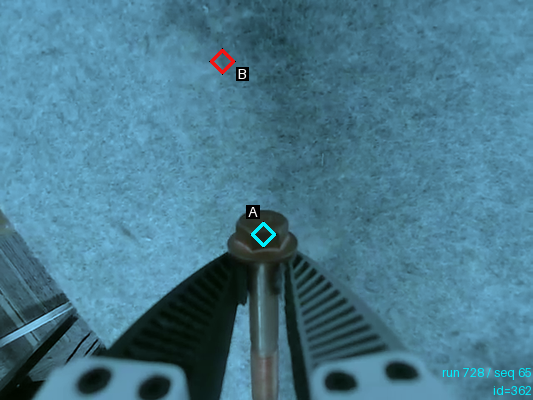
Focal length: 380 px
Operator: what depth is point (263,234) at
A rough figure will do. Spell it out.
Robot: Twelve centimetres
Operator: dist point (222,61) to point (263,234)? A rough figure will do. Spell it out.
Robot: Ten centimetres
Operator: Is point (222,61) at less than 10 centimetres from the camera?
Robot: No
